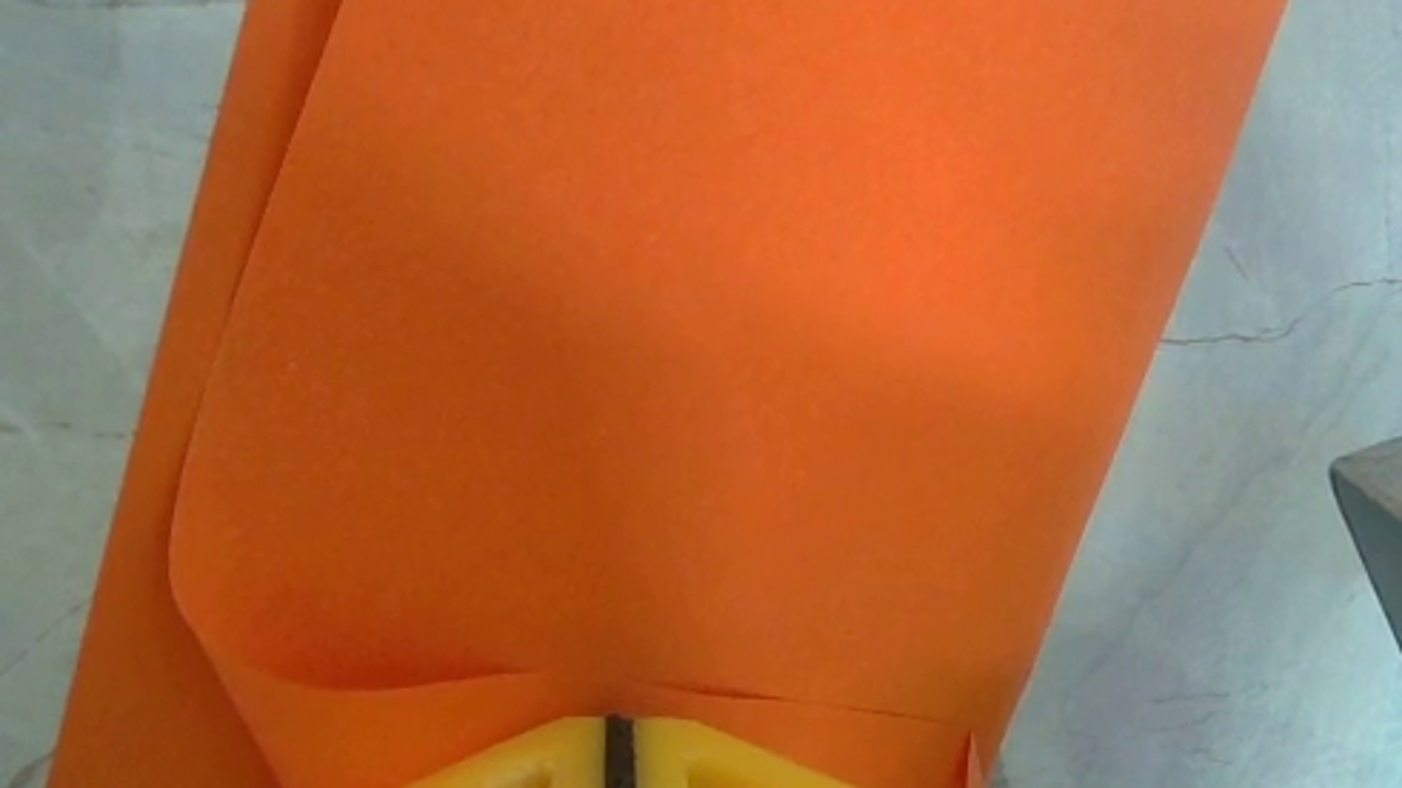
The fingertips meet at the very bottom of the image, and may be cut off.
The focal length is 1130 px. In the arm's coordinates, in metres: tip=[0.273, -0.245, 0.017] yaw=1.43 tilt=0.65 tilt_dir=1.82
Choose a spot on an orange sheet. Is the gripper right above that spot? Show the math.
Orange sheet: at (726, 209)
Going straight down, the gripper lands at: (606, 770)
Error right in the picture ~ 0.011 m
Error up in the picture ~ 0.047 m
Picture right, in the arm's axes = (cos(yaw), sin(yaw)) = (cos(1.43), sin(1.43)) = (0.140, 0.990)
Picture up, in the arm's axes = (-sin(yaw), cos(yaw)) = (-0.990, 0.140)
Move = error right * picture right + error up * picture up = 0.011 * (0.140, 0.990) + 0.047 * (-0.990, 0.140) = (-0.045, 0.017) m
New position = tip + move = (0.273, -0.245) + (-0.045, 0.017) = (0.228, -0.228) m
Distance to move = sqrt((-0.045)**2 + 0.017**2) = 0.048 m
Lined up (within 0.02 m)? 0.048 >= 0.02, so no
